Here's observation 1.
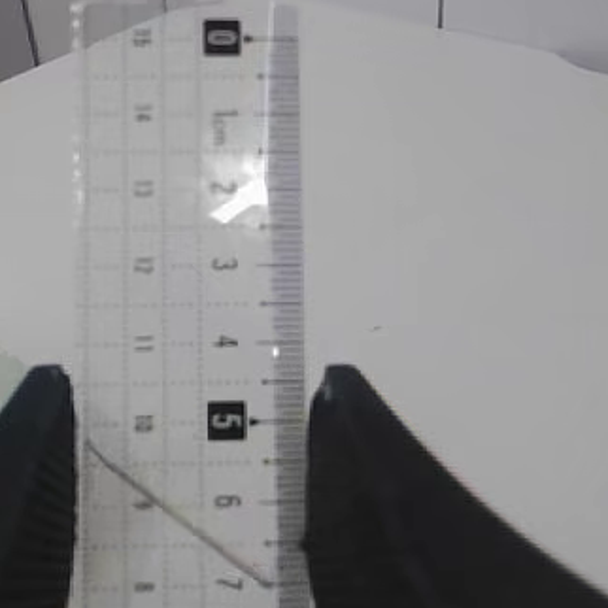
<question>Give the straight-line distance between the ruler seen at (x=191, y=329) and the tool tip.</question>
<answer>about 0.8 cm</answer>
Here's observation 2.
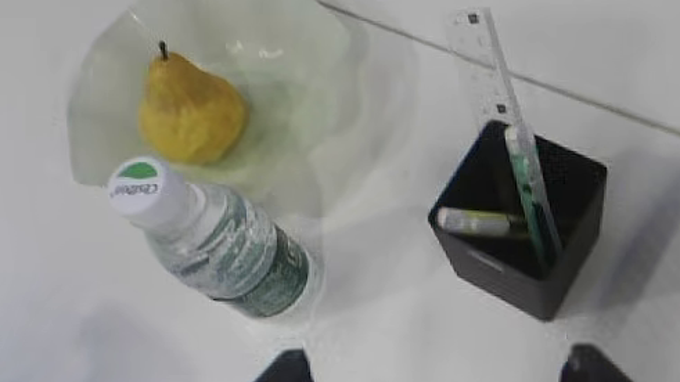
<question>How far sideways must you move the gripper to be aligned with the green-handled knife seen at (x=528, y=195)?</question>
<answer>6.1 cm right</answer>
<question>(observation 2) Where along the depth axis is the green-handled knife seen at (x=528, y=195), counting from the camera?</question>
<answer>about 39.2 cm</answer>
